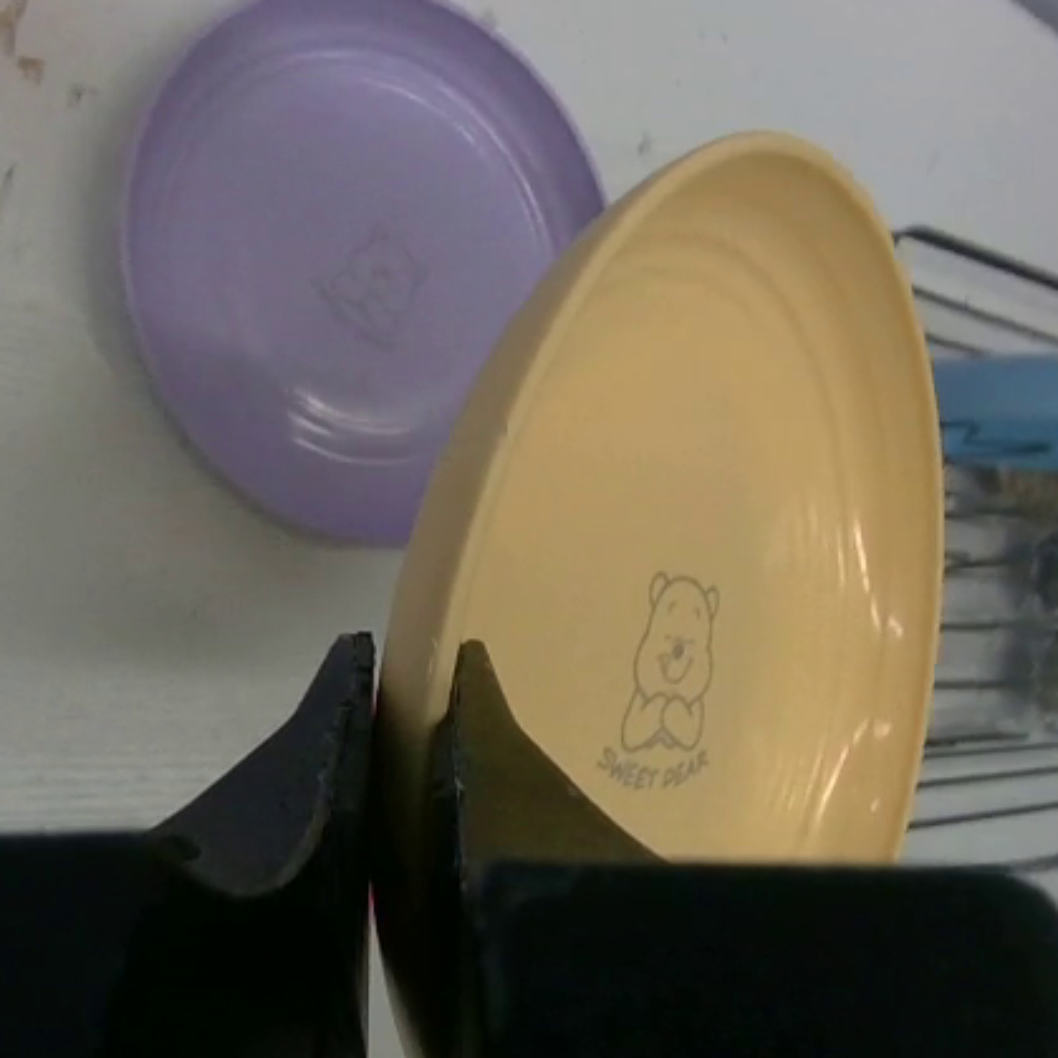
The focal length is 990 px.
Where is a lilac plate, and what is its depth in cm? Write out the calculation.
Location: (337, 243)
Edges: (200, 455), (461, 14)
Size in the image = sqrt((461 - 200)^2 + (455 - 14)^2) = 512 px
Physical size: about 18.8 cm
Distance from the camera = focal length * physical size / size in the image = 990 * 18.8 / 512 = 36.4 cm
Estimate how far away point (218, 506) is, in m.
0.34
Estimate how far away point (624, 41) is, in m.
0.43
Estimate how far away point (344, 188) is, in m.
0.36
